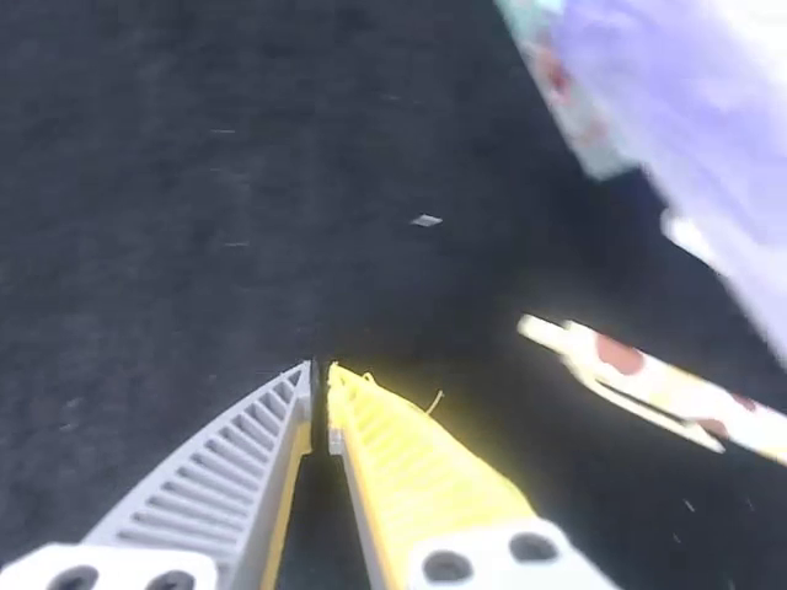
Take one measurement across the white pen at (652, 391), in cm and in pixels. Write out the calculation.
Physical span ≈ 1.6 cm
Edge pixels: (642, 417), (665, 363)
Apparent span = √((665 - 642)² + (417 - 363)²) = 59 px
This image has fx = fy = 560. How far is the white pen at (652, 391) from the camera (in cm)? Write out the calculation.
Distance = focal length × physical span / apparent span = 560 × 1.6 / 59 = 15.2 cm
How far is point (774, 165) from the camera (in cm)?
15.4
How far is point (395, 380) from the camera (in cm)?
13.9
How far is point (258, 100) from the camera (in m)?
0.146
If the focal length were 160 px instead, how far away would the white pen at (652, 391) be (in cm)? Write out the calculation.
Distance = focal length × physical span / apparent span = 160 × 1.6 / 59 = 4.3 cm
